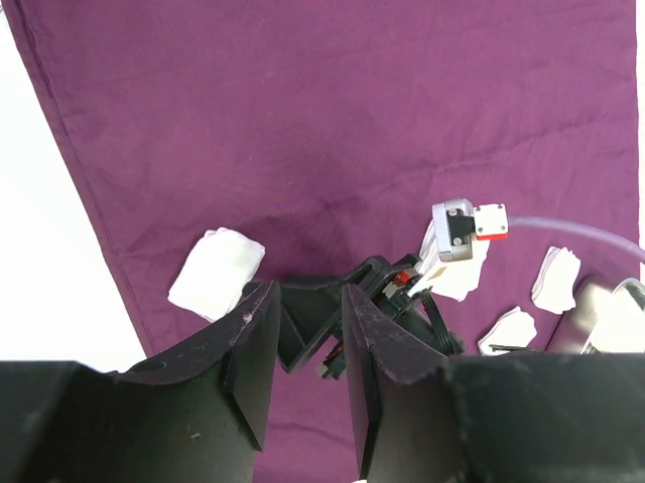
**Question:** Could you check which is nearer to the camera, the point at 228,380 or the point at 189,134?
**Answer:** The point at 228,380

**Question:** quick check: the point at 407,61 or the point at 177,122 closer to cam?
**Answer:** The point at 177,122

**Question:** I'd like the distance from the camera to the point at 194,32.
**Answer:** About 11.7 in

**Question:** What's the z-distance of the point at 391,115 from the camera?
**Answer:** About 14.4 in

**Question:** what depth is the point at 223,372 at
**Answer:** About 2.8 in

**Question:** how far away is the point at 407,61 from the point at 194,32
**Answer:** About 7.4 in

